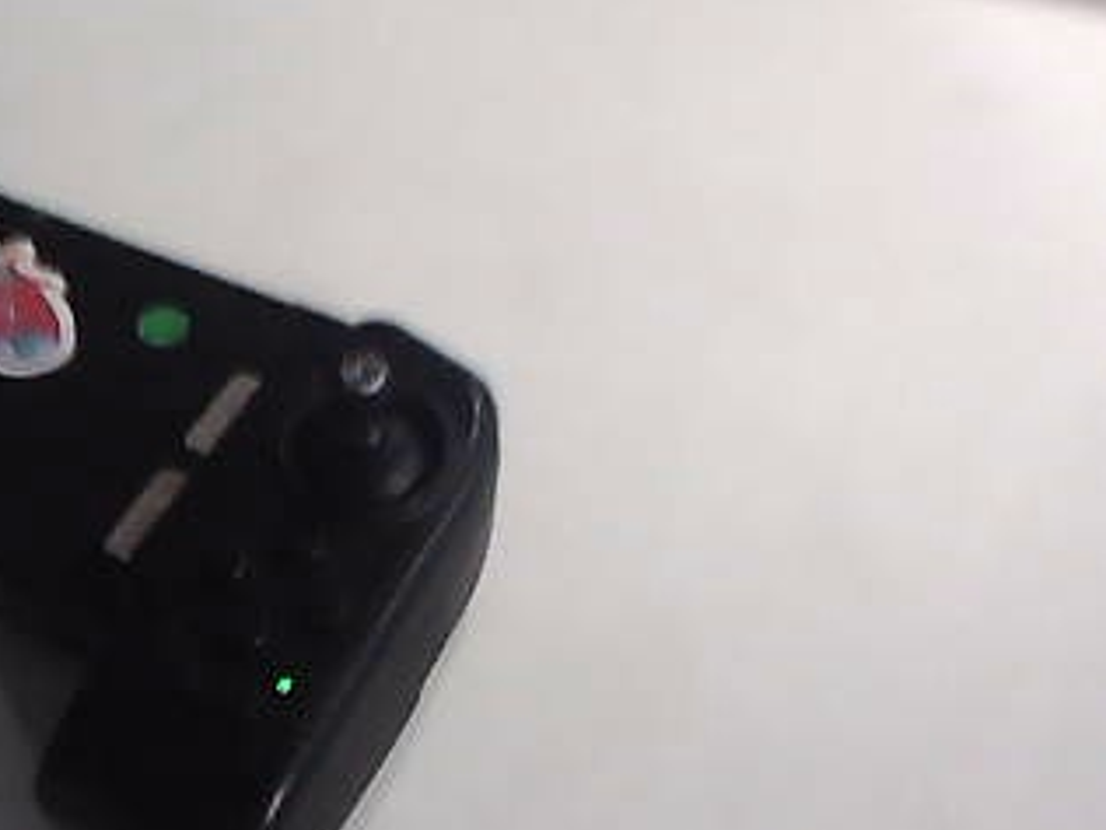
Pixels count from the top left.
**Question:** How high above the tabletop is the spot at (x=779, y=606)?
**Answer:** It's 0.0 inches up.

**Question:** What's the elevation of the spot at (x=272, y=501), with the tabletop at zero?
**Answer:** Its height is 1.4 inches.

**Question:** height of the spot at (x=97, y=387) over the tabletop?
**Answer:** Its height is 1.1 inches.

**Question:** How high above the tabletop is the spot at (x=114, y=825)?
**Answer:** Its height is 1.3 inches.

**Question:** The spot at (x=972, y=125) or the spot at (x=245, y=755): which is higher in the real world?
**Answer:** The spot at (x=245, y=755) is higher.

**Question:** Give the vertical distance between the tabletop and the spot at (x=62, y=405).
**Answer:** Its height is 1.1 inches.

